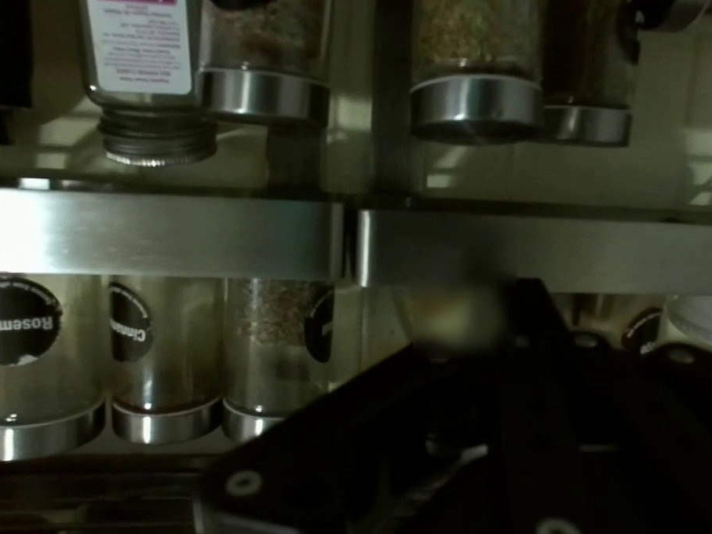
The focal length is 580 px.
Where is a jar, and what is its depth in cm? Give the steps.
Pixel: (478, 5)
Endpoints: (413, 55), (539, 57)
Apparent size = sqrt((539 - 413)**2 + (57 - 55)**2) = 126 px
Physical size ~ 4.0 cm
Distance = focal length * physical size / apparent size = 580 * 4.0 / 126 = 18.4 cm
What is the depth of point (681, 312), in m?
0.235
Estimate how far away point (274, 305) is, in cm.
21.9
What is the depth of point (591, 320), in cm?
23.8
